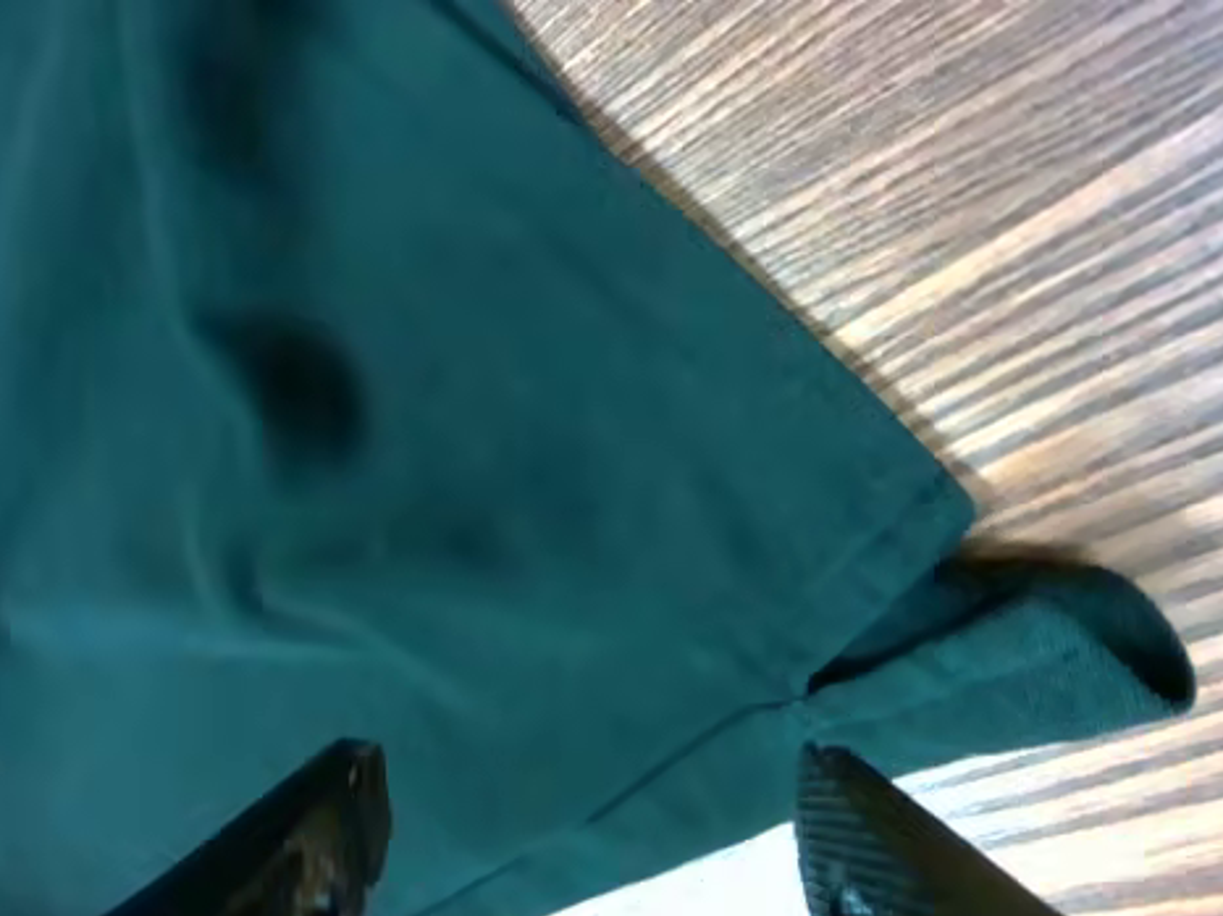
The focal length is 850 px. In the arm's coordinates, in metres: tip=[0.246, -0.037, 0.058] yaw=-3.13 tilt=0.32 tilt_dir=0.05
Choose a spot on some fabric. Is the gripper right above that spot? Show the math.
Fabric: pixel (303, 434)
Spot straight below the gripper: (713, 507)
Gap right in the image ≈ -0.088 m
Gap up in the image ≈ 0.002 m
Image right, in the arm's axes = (cos(yaw), sin(yaw)) = (cos(-3.13), sin(-3.13)) = (-1.000, -0.012)
Image up, in the arm's axes = (-sin(yaw), cos(yaw)) = (0.012, -1.000)
Move = gap right × image right + gap up × image up = -0.088 × (-1.000, -0.012) + 0.002 × (0.012, -1.000) = (0.088, -0.001) m
Target = tip + move = (0.246, -0.037) + (0.088, -0.001) = (0.334, -0.038) m
Length of the move = √(0.088² + (-0.001)²) = 0.088 m
Lined up (within 0.02 m)? 0.088 ≥ 0.02, so no
